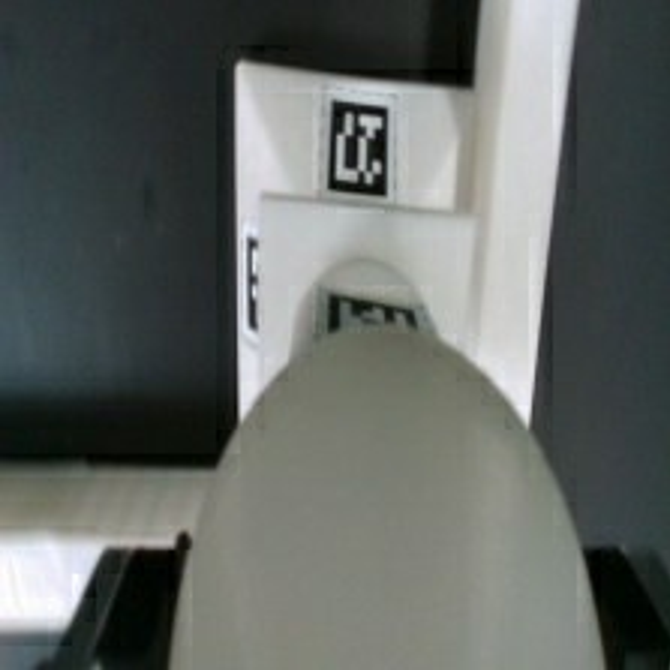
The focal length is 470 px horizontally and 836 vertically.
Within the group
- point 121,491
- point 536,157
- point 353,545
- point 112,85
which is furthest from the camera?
point 121,491

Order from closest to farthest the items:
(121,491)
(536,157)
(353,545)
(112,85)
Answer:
(353,545) < (536,157) < (112,85) < (121,491)

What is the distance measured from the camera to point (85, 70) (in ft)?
0.56

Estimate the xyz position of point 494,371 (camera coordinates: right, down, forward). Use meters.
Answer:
(0.056, 0.007, 0.165)

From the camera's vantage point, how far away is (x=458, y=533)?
6.9cm

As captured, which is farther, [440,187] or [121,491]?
[121,491]

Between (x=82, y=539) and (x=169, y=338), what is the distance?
5.1cm

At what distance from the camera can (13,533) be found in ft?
0.58

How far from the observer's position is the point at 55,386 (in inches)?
7.62

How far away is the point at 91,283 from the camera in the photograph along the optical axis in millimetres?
186

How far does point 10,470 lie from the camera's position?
19.9 cm

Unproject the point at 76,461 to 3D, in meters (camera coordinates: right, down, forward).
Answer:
(-0.108, 0.030, 0.200)

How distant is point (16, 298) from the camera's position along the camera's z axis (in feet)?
0.61

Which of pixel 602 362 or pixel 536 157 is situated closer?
pixel 536 157

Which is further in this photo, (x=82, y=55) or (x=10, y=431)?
(x=10, y=431)

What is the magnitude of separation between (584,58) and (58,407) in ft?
0.72

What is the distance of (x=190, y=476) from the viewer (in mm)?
199

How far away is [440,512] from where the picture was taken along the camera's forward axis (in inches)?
2.73

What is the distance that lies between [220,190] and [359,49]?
0.06 metres

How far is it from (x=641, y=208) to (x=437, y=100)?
0.09 meters

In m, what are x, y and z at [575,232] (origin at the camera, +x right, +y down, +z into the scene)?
(0.095, -0.023, 0.187)

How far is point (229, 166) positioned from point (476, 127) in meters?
0.09

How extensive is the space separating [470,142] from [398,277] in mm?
64
